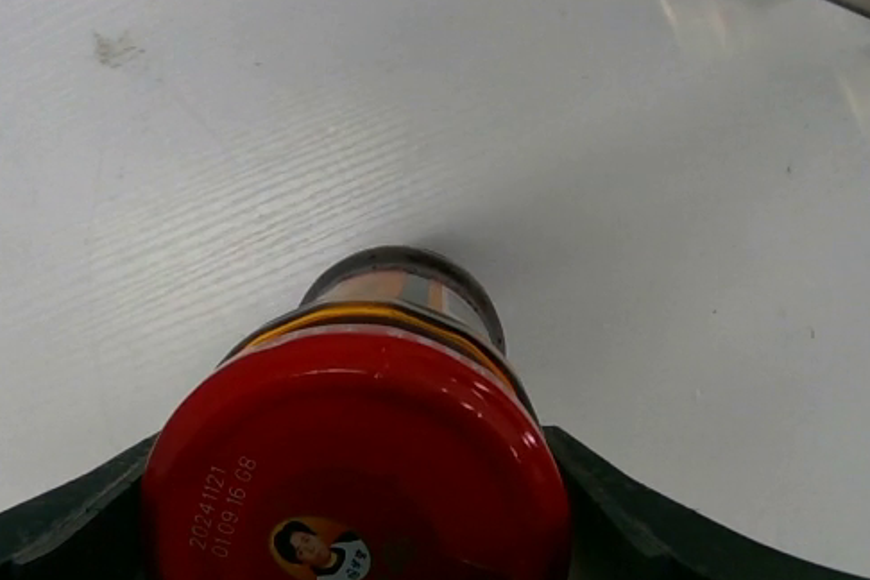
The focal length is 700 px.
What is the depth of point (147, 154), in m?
0.28
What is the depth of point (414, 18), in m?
0.27
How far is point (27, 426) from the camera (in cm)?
29.5
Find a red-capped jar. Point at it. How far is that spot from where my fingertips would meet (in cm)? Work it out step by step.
Where the fingertips would meet: pixel (369, 437), depth ~ 14.9 cm
Red-capped jar: pixel (357, 514), depth ~ 10.0 cm
Ahead = object depth - fingertip depth = 10.0 - 14.9 = -4.9 cm
Right of the fingertips ~ 0.0 cm
Down from the fingertips ~ 0.6 cm
Distance = sqrt(ahead**2 + right**2 + down**2) = sqrt((-4.9)**2 + 0.0**2 + 0.6**2) = 4.9 cm
